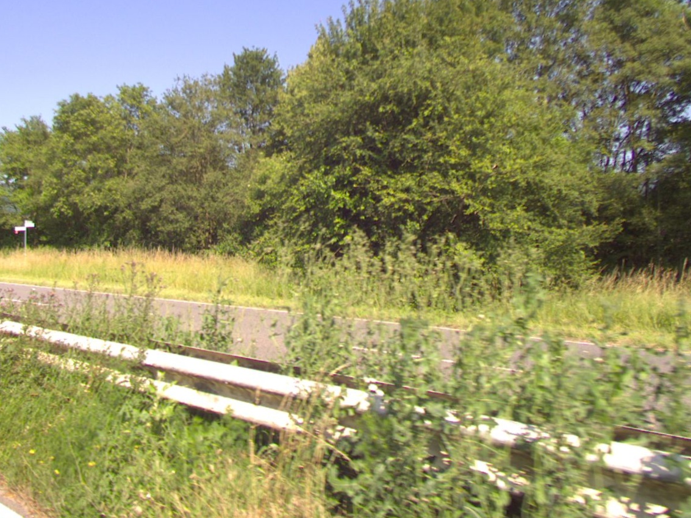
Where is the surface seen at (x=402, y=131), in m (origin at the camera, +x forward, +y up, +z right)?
(15.91, 3.20, 1.44)

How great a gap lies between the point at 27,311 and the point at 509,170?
11.0m

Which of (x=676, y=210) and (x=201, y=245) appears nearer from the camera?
(x=676, y=210)

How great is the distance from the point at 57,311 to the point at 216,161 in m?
25.4

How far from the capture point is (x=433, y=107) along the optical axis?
1581cm

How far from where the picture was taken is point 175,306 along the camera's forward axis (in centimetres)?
1515

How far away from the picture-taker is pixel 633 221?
874 inches

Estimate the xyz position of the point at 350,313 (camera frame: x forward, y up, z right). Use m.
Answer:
(13.88, -1.18, 0.07)

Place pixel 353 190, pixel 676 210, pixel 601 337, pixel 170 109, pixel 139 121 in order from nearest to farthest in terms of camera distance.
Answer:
pixel 601 337 < pixel 353 190 < pixel 676 210 < pixel 170 109 < pixel 139 121

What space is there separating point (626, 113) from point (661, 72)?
5.19ft

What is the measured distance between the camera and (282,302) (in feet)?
55.6

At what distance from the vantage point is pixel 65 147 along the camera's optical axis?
1525 inches

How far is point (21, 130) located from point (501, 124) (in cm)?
4579

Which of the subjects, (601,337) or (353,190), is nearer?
(601,337)

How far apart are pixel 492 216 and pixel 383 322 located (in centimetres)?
487

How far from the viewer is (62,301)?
1542cm

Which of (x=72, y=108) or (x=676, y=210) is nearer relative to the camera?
(x=676, y=210)

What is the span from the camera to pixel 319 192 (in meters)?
16.3

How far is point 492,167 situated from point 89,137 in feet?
134

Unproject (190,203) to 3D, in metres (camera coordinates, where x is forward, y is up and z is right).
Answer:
(36.41, 3.29, -9.53)

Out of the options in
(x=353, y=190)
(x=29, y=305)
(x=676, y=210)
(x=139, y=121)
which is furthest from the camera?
(x=139, y=121)

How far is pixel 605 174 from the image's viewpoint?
49.2 feet

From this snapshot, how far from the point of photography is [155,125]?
34602mm
